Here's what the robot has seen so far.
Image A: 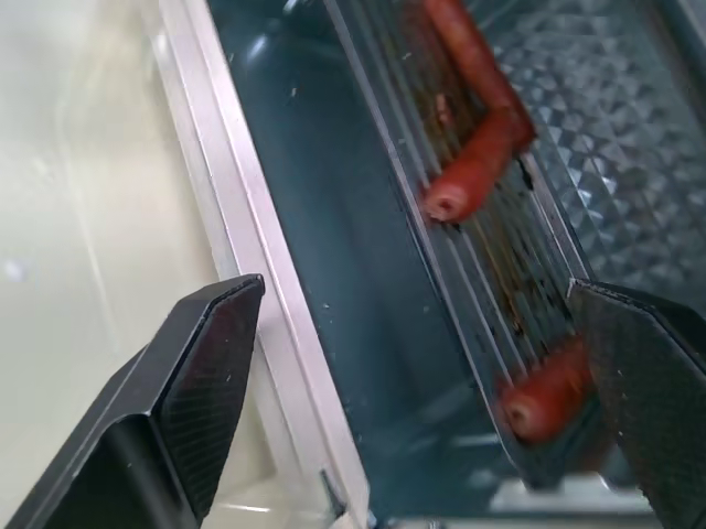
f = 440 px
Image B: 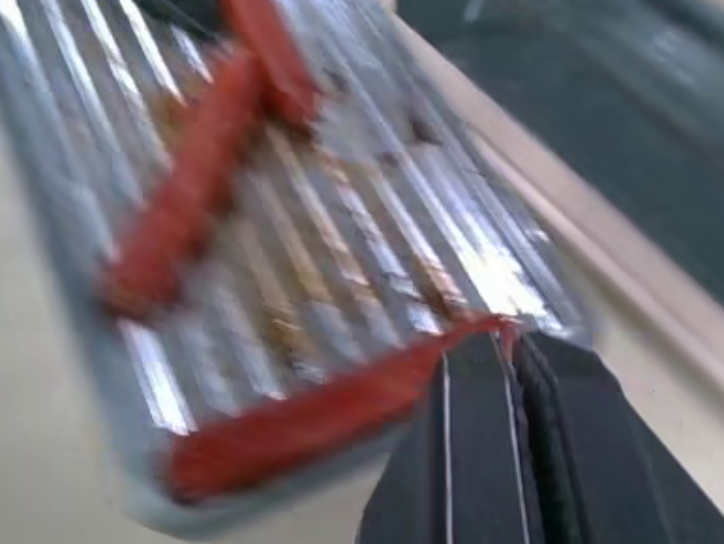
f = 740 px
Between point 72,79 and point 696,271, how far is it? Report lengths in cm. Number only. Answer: 23.3
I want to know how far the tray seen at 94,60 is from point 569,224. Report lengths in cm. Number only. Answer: 19.1
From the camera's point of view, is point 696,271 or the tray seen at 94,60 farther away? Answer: point 696,271
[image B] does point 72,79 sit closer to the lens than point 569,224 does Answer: yes
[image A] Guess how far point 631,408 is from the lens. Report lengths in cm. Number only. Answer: 7.7
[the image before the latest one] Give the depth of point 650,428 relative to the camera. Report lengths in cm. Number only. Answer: 7.2
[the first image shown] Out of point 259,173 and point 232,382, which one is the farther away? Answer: point 259,173
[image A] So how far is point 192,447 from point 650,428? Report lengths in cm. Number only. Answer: 7.4
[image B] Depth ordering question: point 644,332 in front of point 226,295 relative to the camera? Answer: no
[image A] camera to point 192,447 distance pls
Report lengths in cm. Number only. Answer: 6.5
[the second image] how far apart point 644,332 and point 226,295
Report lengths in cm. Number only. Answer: 17.6
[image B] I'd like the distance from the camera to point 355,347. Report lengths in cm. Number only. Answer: 20.6
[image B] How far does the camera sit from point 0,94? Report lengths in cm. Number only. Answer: 23.1
